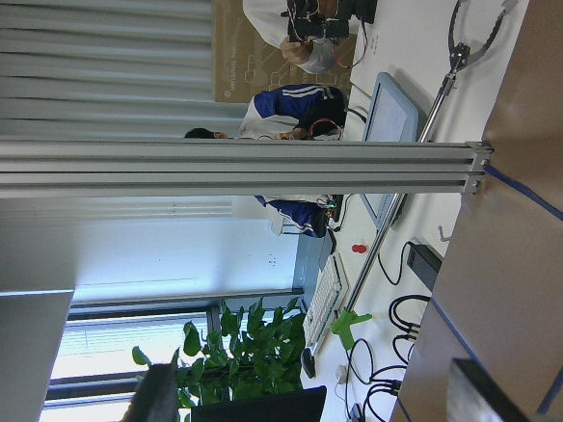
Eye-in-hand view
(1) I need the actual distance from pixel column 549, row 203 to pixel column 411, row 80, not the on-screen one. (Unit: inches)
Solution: 19.5
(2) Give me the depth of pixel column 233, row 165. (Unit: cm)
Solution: 50.9
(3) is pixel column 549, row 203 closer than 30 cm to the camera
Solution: No.
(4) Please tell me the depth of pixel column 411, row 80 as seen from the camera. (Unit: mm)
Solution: 908
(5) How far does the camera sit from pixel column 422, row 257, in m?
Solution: 0.826
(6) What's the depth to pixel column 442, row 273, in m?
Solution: 0.685
